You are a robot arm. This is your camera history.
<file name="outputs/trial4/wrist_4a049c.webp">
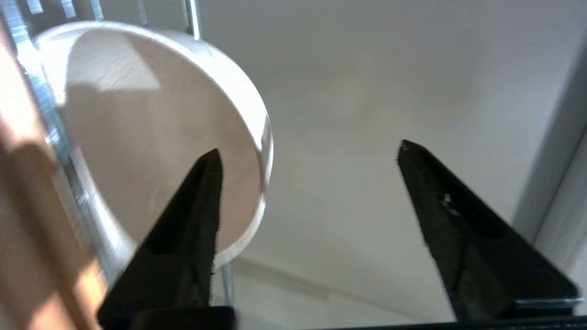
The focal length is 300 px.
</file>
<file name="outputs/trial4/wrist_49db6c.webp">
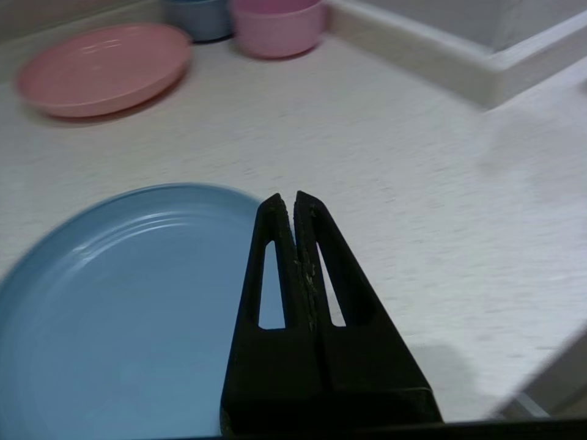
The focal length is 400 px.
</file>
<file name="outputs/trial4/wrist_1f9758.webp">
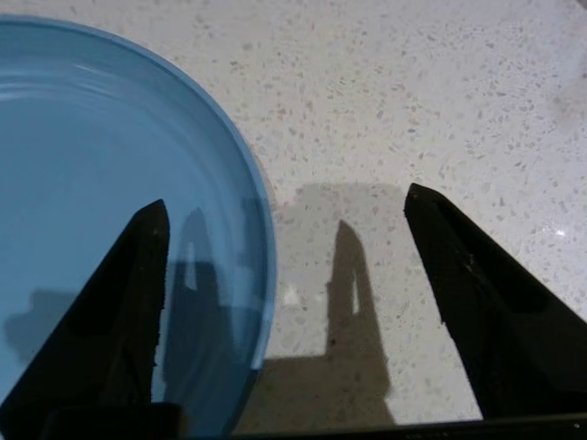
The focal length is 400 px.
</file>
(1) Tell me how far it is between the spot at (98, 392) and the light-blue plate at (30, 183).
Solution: around 138 mm
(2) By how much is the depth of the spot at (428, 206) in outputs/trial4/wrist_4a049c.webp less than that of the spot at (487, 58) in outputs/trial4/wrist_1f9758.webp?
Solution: 113 mm
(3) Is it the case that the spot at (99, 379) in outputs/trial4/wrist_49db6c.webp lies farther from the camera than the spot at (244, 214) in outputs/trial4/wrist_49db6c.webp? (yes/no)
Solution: no
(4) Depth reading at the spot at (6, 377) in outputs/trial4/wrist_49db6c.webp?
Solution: around 217 mm
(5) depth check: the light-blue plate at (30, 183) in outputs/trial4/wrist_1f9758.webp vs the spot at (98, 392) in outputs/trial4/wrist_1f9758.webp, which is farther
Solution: the light-blue plate at (30, 183) in outputs/trial4/wrist_1f9758.webp
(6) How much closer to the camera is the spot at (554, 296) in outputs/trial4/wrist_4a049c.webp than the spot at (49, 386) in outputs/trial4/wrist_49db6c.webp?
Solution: 160 mm
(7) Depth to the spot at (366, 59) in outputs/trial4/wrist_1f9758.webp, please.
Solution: around 204 mm
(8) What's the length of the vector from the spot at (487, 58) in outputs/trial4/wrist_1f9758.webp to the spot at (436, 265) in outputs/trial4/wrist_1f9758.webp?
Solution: around 154 mm
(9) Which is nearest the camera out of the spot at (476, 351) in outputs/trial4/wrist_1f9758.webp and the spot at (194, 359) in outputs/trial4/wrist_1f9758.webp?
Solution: the spot at (476, 351) in outputs/trial4/wrist_1f9758.webp
